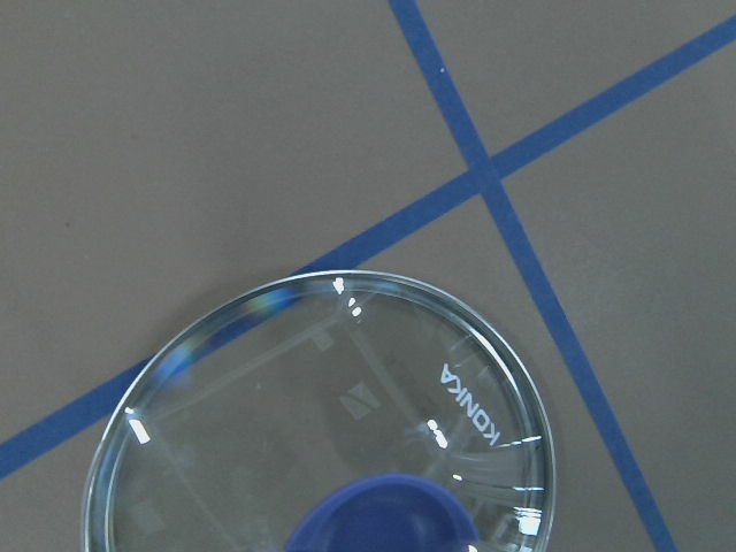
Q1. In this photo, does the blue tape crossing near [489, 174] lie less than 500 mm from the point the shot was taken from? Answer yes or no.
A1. yes

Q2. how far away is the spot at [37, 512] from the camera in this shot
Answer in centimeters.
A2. around 17.8 cm

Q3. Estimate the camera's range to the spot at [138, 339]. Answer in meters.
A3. around 0.183 m

